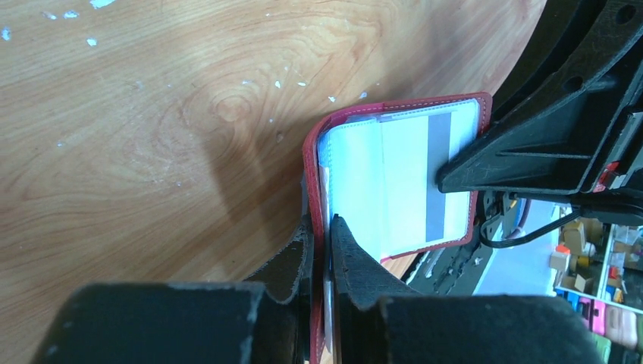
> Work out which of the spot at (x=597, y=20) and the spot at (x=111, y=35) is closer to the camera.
The spot at (x=111, y=35).
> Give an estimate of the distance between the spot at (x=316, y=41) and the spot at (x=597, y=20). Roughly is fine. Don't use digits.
Thirteen centimetres.
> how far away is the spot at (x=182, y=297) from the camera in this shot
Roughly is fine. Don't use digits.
Three centimetres.
